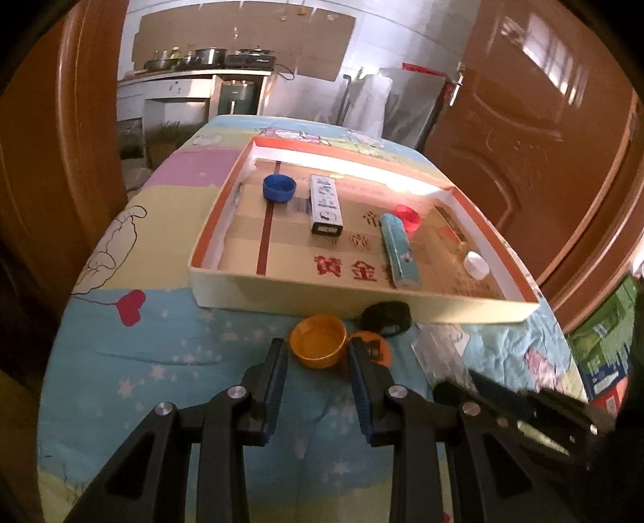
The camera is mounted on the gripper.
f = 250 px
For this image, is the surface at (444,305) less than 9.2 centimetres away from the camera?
Nope
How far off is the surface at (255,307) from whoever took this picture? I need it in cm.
About 13.6 centimetres
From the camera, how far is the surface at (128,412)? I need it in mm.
About 80 millimetres
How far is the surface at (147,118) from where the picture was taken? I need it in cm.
About 110.9 centimetres
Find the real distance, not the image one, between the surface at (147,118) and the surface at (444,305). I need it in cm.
About 195.5 centimetres
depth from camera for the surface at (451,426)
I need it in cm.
About 6.3 centimetres
